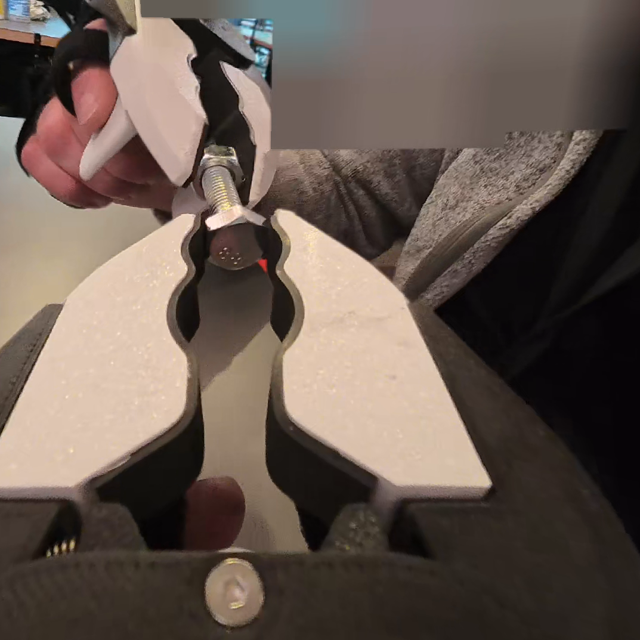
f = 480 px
camera depth of pixel (516, 212) ... 32.2 cm
pixel (154, 630) distance from lens ... 4.9 cm
distance between pixel (592, 378) and pixel (451, 513) ... 26.6 cm
farther object (pixel (534, 483) | pixel (137, 628)) ... Pixel (534, 483)
pixel (451, 513)-pixel (592, 378) closer to camera ... Pixel (451, 513)
depth reading for pixel (5, 374) ... 7.2 cm
pixel (516, 212) to pixel (154, 630) straight line ... 32.2 cm
true distance pixel (5, 374) to pixel (137, 628) ... 4.6 cm
